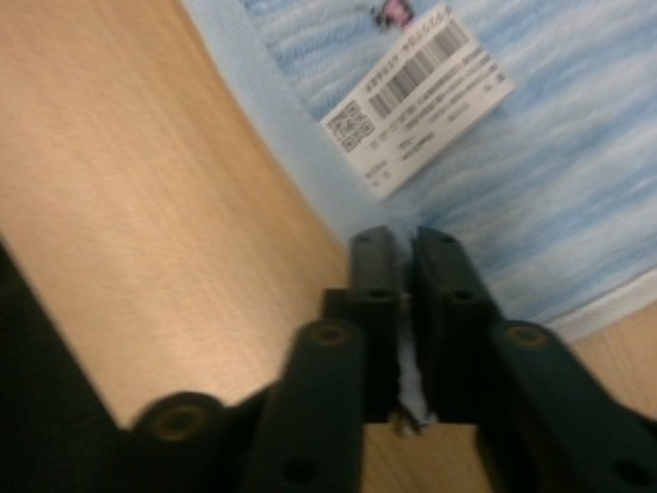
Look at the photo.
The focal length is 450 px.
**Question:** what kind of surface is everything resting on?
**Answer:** it's a light wood-look surface, like a tabletop.

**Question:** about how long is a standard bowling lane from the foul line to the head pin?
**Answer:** it's about 60 feet, or roughly 18 meters.

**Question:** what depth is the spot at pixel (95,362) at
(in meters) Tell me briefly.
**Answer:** 0.116 m.

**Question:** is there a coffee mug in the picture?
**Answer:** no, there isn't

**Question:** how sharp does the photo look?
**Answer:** it's a bit blurry and grainy, so the small print is hard to read.

